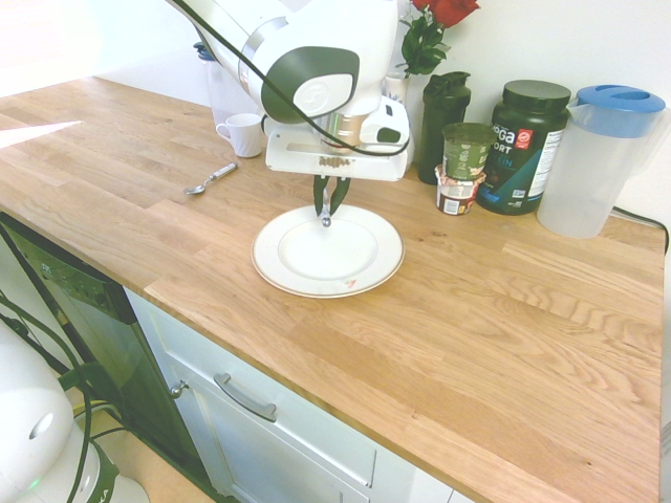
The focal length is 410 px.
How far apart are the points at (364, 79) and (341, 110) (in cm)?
4.6
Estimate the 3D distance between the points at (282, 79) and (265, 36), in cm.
4.3
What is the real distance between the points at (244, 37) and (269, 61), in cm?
4.8
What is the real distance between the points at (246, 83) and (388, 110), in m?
0.194
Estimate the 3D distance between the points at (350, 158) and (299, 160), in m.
0.071
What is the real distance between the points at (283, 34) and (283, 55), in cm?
2.2
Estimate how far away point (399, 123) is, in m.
0.524
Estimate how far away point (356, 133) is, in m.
0.507
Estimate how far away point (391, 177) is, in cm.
59.2
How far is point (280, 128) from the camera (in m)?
0.531
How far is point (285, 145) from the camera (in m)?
0.553
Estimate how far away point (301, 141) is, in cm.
54.9
